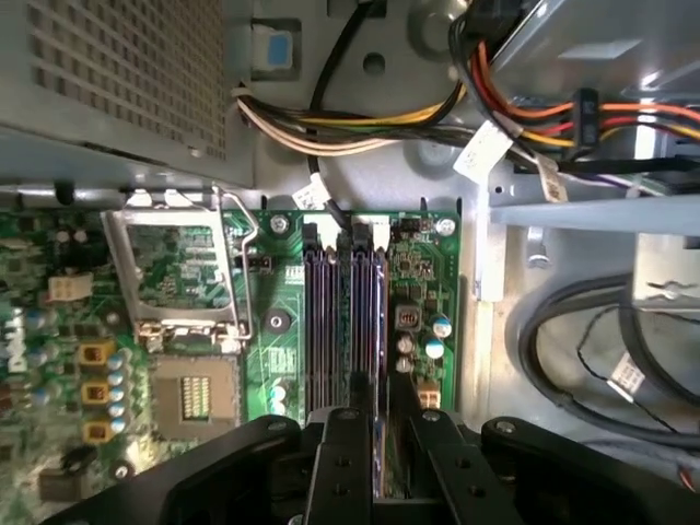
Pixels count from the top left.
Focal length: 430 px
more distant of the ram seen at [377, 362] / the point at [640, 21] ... ram seen at [377, 362]
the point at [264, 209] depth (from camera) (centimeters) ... 20
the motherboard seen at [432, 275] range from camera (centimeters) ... 19
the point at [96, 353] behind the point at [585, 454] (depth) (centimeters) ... 10
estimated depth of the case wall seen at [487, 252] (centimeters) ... 19
